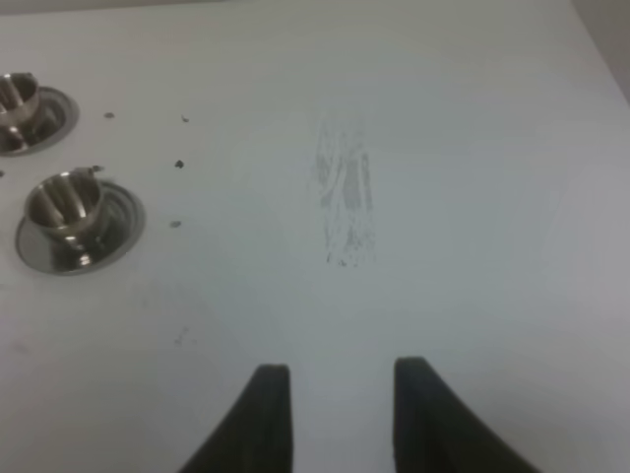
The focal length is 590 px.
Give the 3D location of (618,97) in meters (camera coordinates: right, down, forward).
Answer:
(0.288, -0.135, 0.563)

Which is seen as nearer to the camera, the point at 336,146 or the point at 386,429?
the point at 386,429

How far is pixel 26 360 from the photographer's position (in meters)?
0.417

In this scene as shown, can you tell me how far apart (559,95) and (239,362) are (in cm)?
39.6

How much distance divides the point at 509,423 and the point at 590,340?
0.284 ft

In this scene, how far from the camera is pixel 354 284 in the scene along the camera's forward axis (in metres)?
0.443

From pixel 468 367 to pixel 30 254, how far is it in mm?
338

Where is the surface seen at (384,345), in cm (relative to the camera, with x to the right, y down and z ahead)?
(5.0, 7.2, 41.0)

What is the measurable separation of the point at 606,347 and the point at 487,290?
0.085 metres

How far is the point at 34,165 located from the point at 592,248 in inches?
18.74

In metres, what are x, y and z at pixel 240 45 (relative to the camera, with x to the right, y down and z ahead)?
(-0.078, -0.211, 0.647)

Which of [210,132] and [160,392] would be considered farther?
[210,132]

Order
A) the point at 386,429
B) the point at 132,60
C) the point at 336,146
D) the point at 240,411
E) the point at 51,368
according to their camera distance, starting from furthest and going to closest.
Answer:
the point at 132,60 → the point at 336,146 → the point at 51,368 → the point at 386,429 → the point at 240,411

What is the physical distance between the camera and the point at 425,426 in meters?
0.091

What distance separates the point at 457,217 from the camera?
0.480 meters

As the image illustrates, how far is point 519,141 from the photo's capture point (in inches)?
20.94

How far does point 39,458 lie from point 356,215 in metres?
0.283

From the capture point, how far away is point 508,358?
15.75 inches

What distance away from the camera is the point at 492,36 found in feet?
2.087

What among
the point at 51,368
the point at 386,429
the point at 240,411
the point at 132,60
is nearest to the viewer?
the point at 240,411

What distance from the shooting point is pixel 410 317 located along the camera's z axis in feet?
1.389

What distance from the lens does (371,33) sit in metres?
0.652
